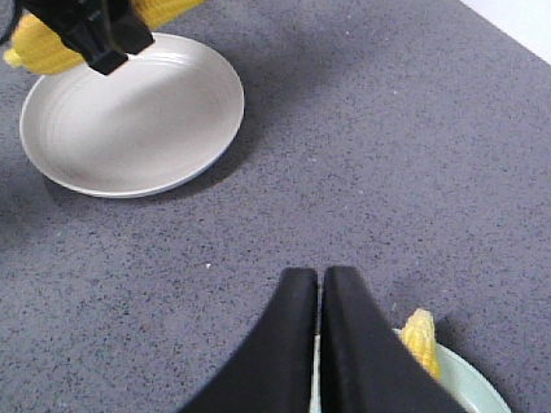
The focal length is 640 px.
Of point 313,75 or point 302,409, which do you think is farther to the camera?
point 313,75

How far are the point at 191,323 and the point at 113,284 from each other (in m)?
0.071

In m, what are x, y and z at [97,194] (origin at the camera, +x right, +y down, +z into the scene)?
(-0.142, -0.010, 0.535)

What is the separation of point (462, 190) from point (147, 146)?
0.284 m

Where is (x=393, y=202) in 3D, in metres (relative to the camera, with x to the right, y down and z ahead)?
(0.103, -0.003, 0.555)

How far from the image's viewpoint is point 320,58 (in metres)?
0.659

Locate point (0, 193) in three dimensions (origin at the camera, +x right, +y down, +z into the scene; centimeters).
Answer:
(-23.2, -1.2, 56.9)

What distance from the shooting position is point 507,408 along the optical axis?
42.8cm

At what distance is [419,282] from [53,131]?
0.348m

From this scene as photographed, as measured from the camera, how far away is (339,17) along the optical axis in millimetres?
697

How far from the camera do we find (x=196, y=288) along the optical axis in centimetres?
51.4

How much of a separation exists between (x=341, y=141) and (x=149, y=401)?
0.276 meters

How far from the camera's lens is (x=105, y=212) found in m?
0.555

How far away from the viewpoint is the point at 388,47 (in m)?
0.668

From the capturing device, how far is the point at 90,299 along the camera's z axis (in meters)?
0.510

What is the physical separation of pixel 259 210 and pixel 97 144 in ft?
0.528

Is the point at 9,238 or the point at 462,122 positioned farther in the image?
the point at 462,122

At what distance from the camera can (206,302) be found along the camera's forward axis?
0.507m

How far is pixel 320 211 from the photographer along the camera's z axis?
21.73 inches

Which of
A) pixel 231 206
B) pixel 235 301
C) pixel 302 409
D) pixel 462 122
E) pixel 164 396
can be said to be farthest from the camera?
pixel 462 122

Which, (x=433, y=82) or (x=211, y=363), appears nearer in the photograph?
(x=211, y=363)

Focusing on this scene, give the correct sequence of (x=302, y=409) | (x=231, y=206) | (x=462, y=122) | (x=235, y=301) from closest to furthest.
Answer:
(x=302, y=409)
(x=235, y=301)
(x=231, y=206)
(x=462, y=122)

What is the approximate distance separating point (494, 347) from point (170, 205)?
284mm
